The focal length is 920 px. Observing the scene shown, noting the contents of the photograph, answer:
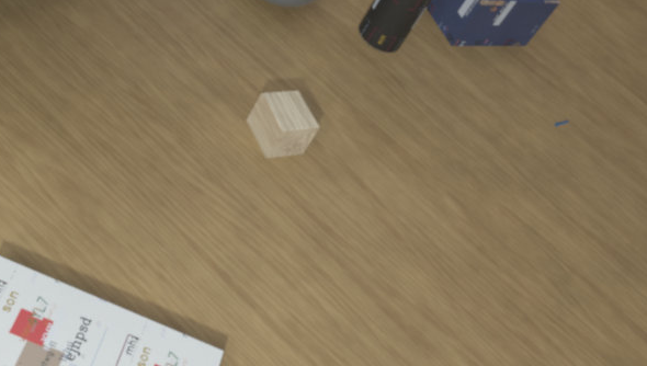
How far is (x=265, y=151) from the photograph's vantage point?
0.853 m

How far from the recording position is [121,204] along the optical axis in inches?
29.49

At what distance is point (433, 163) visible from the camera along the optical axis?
0.957 m

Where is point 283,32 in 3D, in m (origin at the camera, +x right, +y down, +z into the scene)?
(-0.043, -0.162, 0.988)

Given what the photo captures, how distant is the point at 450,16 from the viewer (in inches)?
43.63

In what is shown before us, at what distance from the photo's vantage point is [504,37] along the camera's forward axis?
1148 millimetres

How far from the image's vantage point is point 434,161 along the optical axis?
0.960 meters

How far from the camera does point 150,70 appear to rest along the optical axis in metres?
0.863

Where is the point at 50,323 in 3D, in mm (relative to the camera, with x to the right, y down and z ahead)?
(-186, 96, 627)

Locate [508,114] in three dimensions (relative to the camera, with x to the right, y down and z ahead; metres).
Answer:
(0.212, -0.079, 1.072)

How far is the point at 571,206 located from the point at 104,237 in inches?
20.77

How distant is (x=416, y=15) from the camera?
3.292 feet

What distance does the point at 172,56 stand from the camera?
88.8 cm

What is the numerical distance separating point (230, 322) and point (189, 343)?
0.209 feet
